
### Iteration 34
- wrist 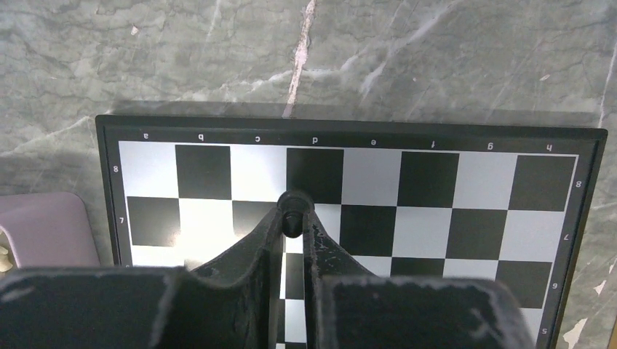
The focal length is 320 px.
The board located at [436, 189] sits eighteen centimetres from the camera.
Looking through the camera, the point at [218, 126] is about seventeen centimetres away.
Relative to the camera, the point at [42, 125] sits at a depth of nineteen centimetres.
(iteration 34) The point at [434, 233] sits eighteen centimetres from the camera.

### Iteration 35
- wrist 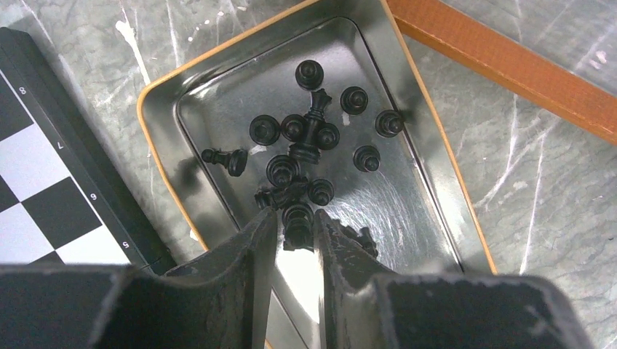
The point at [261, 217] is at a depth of thirteen centimetres.
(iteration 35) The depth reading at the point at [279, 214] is nineteen centimetres.
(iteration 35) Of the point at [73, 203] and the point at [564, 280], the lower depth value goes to the point at [73, 203].
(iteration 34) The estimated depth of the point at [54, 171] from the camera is twenty centimetres.
